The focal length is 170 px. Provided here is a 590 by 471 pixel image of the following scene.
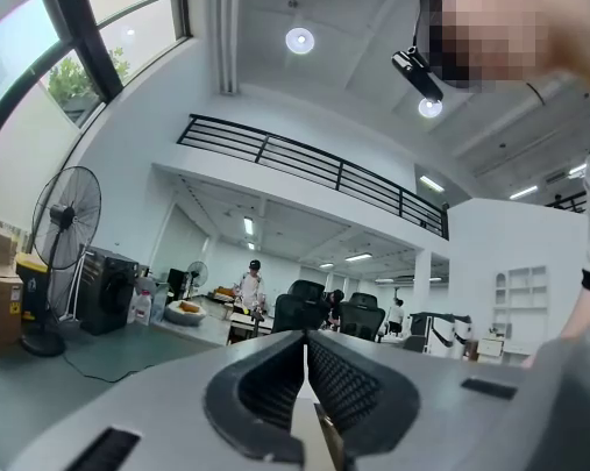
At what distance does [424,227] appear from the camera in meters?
3.601

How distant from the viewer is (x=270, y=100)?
3.464 m

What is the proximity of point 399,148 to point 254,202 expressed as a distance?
378.3 centimetres

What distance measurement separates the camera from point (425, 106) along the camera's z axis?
2631mm

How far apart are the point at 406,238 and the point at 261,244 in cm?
493.2

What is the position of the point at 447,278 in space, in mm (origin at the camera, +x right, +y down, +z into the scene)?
(4861, 1357, 4399)

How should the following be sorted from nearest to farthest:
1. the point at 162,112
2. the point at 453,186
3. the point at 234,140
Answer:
the point at 162,112, the point at 234,140, the point at 453,186

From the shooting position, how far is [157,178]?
2.619m

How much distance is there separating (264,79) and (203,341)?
571.8 centimetres

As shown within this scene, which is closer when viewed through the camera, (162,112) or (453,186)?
(162,112)

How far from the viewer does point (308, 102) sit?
3369 millimetres

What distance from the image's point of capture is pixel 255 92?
131.19 inches

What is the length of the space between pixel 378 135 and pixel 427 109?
125.6 centimetres

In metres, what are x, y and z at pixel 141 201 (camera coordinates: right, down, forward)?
(-2.540, -0.572, 2.358)

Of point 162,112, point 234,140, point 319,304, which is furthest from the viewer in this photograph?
point 234,140

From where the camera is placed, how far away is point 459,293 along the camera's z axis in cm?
266.1

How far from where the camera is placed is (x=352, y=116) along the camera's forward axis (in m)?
3.542

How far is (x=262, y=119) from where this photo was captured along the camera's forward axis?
128.55 inches

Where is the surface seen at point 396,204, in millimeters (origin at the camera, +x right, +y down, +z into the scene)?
(2211, -702, 3475)

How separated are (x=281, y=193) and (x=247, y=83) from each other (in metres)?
2.981

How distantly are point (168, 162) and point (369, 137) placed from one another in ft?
14.056

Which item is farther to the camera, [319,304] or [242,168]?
[242,168]

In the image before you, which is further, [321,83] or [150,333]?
[321,83]
